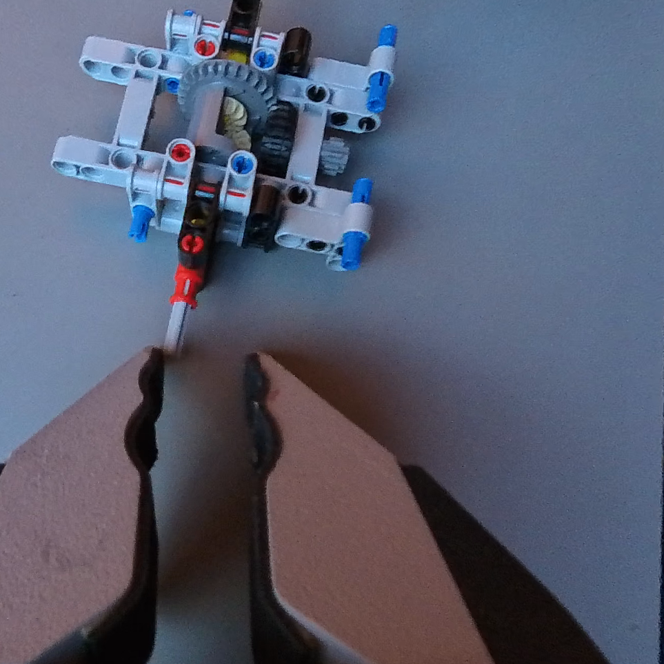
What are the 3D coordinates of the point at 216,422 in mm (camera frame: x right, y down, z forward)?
(-32, 25, 146)

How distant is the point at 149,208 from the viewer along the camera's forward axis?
0.150 metres

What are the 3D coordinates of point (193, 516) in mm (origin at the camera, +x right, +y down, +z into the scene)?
(-36, 48, 135)

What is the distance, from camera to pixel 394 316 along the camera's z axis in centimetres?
17.1

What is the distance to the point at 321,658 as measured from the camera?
6.4cm

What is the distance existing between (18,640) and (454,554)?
5.9 cm

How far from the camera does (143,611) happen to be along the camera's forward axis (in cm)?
6.7

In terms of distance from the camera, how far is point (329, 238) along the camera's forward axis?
156mm

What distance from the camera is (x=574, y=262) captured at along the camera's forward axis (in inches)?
7.51

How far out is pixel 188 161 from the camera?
144 mm

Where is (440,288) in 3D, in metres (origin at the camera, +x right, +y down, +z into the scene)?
(0.029, -0.011, 0.177)

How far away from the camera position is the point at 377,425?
0.515 ft

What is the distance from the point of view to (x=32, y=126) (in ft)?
0.543
